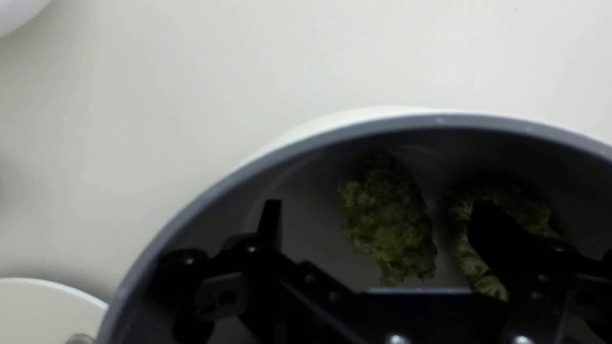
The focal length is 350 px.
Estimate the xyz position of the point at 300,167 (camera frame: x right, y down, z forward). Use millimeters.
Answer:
(-5, -3, 199)

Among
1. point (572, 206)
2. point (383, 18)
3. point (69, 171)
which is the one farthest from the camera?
point (69, 171)

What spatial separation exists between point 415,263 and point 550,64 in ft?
0.435

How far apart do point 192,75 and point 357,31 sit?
9.5 centimetres

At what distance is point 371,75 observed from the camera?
19.4cm

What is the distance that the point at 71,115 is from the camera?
7.98 inches

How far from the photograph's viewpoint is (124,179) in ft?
0.689

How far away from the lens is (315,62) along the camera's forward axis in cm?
19.4

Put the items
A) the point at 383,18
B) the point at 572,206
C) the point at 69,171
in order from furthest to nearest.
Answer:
the point at 69,171 > the point at 383,18 > the point at 572,206

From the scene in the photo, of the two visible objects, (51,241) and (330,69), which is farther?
(51,241)

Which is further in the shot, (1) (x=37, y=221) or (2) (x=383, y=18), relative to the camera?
(1) (x=37, y=221)

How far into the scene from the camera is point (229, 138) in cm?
20.3

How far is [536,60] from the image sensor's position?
191mm

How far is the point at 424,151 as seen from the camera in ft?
0.628

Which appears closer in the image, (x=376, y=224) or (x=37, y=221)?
(x=376, y=224)

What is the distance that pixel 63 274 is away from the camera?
22.4 centimetres

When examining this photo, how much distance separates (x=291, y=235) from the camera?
206 mm

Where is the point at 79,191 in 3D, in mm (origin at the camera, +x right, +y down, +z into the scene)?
(-139, 11, 212)

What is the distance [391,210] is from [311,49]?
97 mm

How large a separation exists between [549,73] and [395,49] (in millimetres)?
85

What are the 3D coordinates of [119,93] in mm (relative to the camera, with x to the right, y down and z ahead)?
(-107, -45, 199)

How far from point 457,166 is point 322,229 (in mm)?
82

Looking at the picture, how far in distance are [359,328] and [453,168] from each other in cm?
14.1
